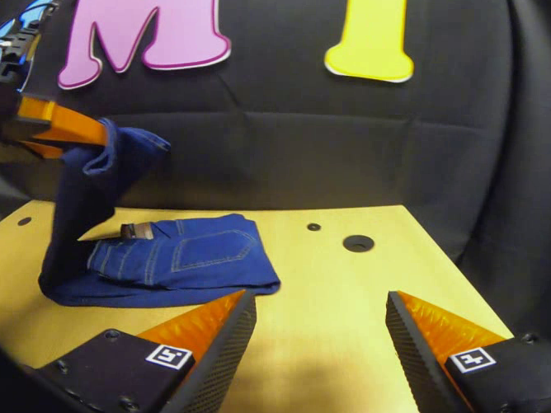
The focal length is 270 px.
**camera to the spot at (402,32) distance pls
Roughly is fine.**
Roughly 13 in

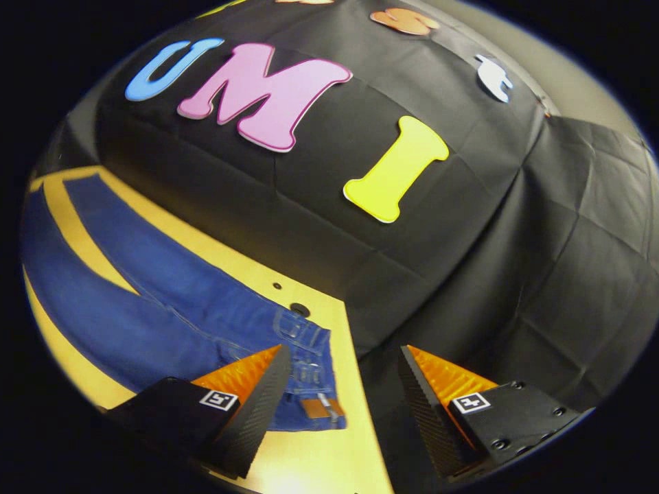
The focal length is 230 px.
**camera to the waist at (309,350) distance pls
Roughly is fine.**
Roughly 16 in

